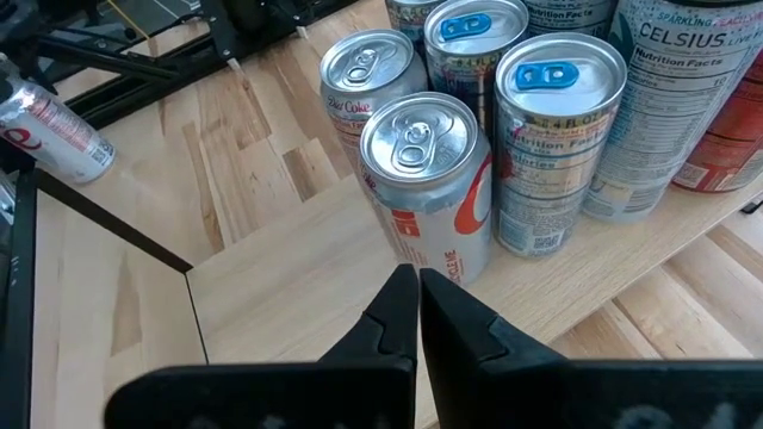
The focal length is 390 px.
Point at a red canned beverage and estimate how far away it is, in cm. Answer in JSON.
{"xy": [721, 167], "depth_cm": 22.9}
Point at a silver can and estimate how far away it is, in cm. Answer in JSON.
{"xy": [560, 75], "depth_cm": 16.2}
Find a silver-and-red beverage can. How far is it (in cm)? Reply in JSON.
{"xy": [41, 125], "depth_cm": 41.1}
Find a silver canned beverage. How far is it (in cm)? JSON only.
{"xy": [425, 147], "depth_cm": 17.3}
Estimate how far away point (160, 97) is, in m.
0.55
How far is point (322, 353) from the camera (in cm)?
25.9
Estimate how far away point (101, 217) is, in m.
0.25
